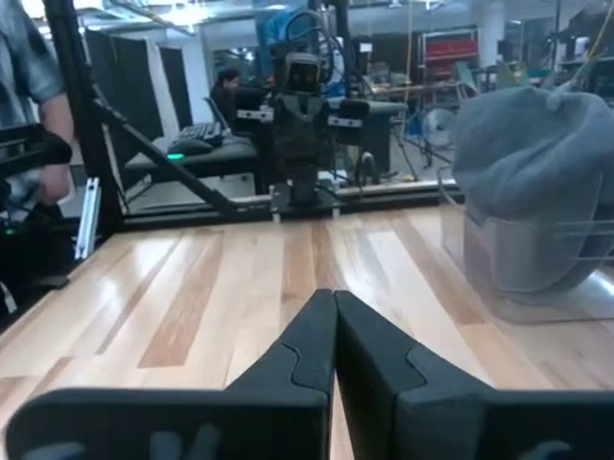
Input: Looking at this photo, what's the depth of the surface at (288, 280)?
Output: about 537 mm
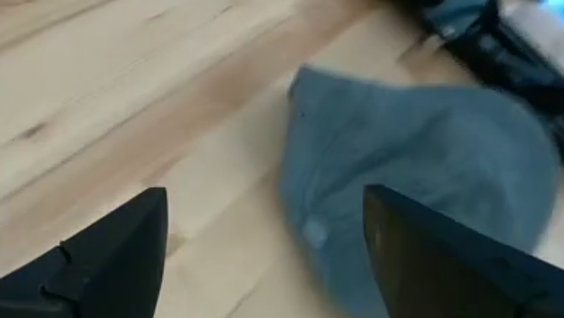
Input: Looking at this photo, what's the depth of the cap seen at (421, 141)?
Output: about 285 mm
